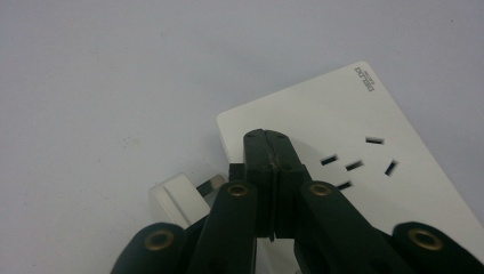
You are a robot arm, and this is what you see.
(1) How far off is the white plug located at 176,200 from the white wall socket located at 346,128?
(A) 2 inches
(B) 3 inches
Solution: B
